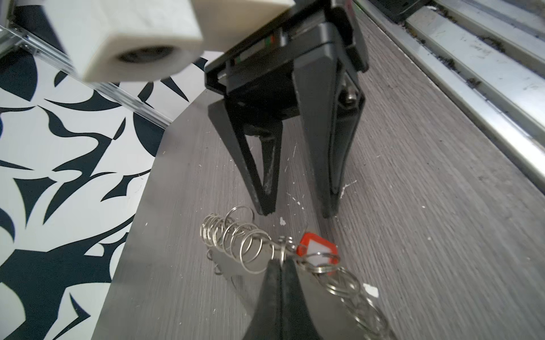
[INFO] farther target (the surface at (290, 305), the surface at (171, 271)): The surface at (171, 271).
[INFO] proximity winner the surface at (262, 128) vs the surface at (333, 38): The surface at (333, 38).
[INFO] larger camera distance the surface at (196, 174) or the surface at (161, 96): The surface at (161, 96).
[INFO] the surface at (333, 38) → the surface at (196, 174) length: 40 cm.
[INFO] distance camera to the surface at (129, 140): 67 cm.
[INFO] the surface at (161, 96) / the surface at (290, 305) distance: 84 cm.
